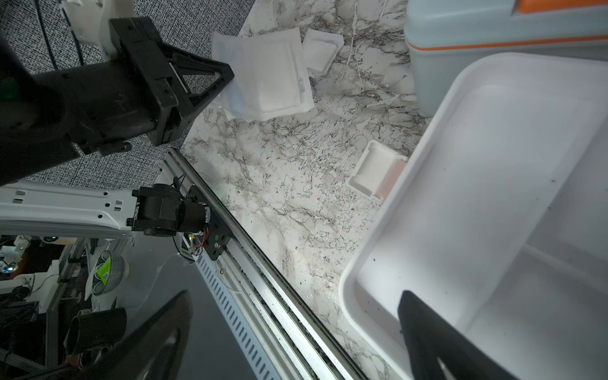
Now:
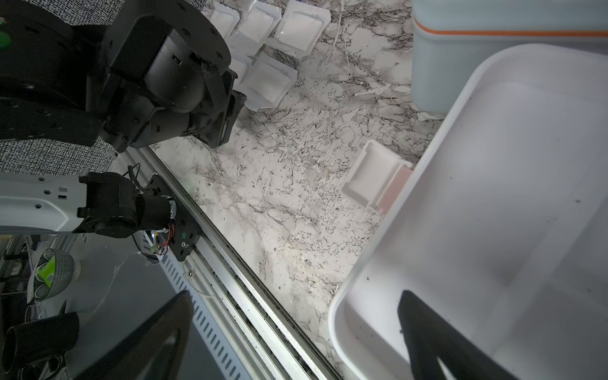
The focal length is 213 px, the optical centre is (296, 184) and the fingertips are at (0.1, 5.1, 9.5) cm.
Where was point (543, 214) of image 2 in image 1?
[522, 192]
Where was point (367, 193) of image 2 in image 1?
[371, 185]
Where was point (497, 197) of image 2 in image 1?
[483, 180]
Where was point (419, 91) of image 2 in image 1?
[421, 98]
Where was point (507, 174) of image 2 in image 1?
[492, 160]
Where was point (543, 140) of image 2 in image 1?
[522, 130]
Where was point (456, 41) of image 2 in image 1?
[444, 55]
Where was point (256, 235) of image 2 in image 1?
[280, 236]
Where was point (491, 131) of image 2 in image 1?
[477, 126]
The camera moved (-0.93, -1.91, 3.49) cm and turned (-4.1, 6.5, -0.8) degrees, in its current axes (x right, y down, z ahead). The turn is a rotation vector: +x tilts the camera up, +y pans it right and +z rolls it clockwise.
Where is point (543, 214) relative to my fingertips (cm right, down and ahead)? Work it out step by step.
In image 1: (522, 192)
Lens distortion: small
With the camera's turn undone = (522, 192) rotated by (4.1, -6.5, 0.8) degrees = (476, 179)
Parallax in x = 476 - 543 = -67 px
Pixels from centre = 476 - 296 = 180 px
Depth = (focal length * move right - pixels from centre * move ahead) / parallax = (213 * (-0.93) - 180 * 3.49) / (-67) = (-198.09 - 628.2) / (-67) = -826.29 / (-67) = 12.3 cm
Right of the camera: about 14.4 cm
Down from the camera: about 1.6 cm
From the fingertips = (right, down, depth) - fingertips = (14.4, 1.6, 12.3) - (0.1, 5.1, 9.5) = (14.3, -3.5, 2.8) cm
Would closing now pinch that exact spot? no
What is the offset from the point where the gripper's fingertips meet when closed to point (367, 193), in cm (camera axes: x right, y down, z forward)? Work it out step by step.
In image 1: (371, 185)
Lens distortion: small
With the camera's turn undone = (371, 185) rotated by (4.1, -6.5, 0.8) degrees = (345, 171)
Parallax in x = 345 - 367 = -22 px
Pixels from centre = 345 - 296 = 49 px
Depth = (focal length * move right - pixels from centre * move ahead) / parallax = (213 * (-0.93) - 49 * 3.49) / (-22) = (-198.09 - 171.01) / (-22) = -369.1 / (-22) = 16.8 cm
Right of the camera = (x - centre x) * depth / focal length = (367 - 296) * 16.8 / 213 = 5.6 cm
Down from the camera = (y - centre y) * depth / focal length = (193 - 184) * 16.8 / 213 = 0.7 cm
From the fingertips = (right, down, depth) - fingertips = (5.6, 0.7, 16.8) - (0.1, 5.1, 9.5) = (5.5, -4.4, 7.3) cm
Would closing now pinch that exact spot? no
